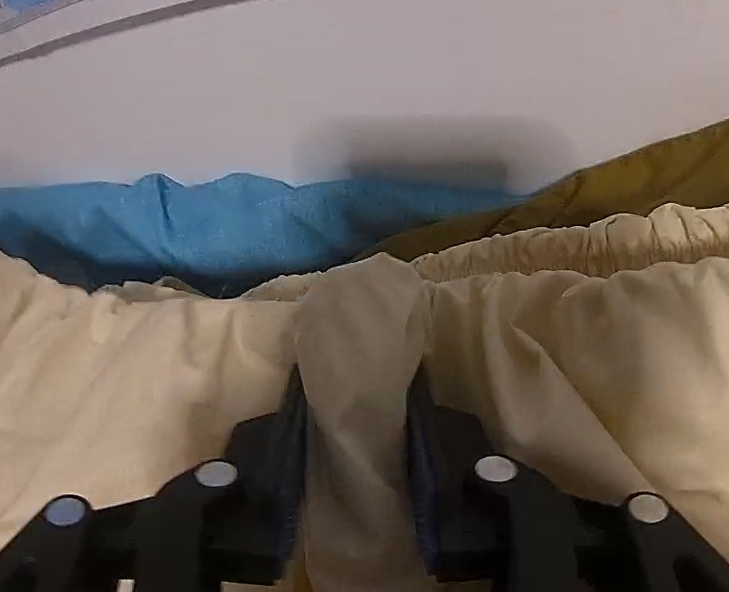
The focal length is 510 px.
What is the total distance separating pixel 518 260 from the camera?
0.536 ft

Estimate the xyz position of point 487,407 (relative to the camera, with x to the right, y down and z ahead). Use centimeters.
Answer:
(2.8, 2.5, 11.0)

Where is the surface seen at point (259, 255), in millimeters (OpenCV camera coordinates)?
(-45, -17, 212)

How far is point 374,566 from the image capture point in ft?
0.309

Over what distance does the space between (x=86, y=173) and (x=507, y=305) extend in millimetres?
212

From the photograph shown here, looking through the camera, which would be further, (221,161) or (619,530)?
(221,161)

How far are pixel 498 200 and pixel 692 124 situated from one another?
77mm

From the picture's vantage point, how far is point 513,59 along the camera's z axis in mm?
133

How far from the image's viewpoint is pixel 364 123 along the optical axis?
166 millimetres

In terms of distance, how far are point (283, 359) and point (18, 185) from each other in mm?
235

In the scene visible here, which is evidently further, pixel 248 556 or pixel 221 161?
pixel 221 161

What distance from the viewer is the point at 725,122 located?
0.125 meters

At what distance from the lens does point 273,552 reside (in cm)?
6.9

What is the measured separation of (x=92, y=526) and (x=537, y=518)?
72mm

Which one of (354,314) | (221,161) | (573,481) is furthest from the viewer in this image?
(221,161)

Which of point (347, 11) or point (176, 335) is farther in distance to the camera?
point (176, 335)

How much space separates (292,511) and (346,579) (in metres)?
0.027

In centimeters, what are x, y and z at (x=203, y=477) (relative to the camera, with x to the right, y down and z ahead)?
(-2.7, 3.2, 8.0)

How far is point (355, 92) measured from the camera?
15.6 cm

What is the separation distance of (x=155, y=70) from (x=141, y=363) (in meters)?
0.108

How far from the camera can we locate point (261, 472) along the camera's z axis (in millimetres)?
84

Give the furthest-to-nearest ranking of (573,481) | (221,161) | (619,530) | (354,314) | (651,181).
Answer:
1. (221,161)
2. (651,181)
3. (354,314)
4. (573,481)
5. (619,530)

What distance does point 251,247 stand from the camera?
211mm
